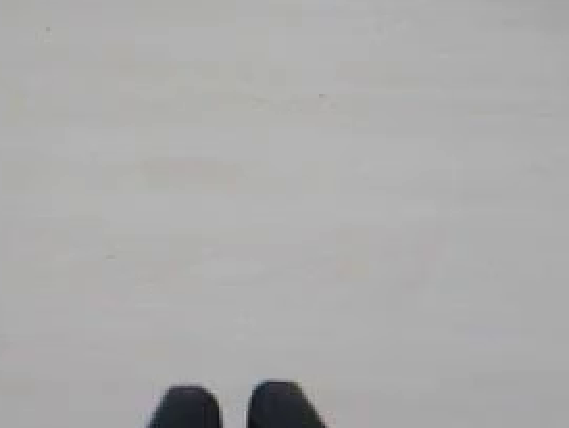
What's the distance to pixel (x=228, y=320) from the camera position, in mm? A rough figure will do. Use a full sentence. In camera coordinates, pixel (x=228, y=320) has a depth of 424 mm.
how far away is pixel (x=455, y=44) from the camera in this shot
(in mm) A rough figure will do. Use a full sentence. Pixel (x=455, y=44) sits 644 mm from the camera.
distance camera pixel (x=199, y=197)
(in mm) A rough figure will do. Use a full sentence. From where the picture was taken, pixel (x=199, y=197) is about 494 mm away.
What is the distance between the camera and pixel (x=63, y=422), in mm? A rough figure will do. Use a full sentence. The scene depth at pixel (x=63, y=422) is 372 mm.
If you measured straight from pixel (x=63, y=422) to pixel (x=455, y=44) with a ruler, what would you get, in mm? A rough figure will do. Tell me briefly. Straight-line distance, pixel (x=63, y=422) to pixel (x=455, y=44): 376 mm.
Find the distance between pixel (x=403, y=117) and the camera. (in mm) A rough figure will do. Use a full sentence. The camera is separated from pixel (x=403, y=117) by 569 mm.
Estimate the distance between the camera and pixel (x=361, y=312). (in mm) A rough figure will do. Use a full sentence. From the viewpoint of this photo, pixel (x=361, y=312) is 435 mm away.
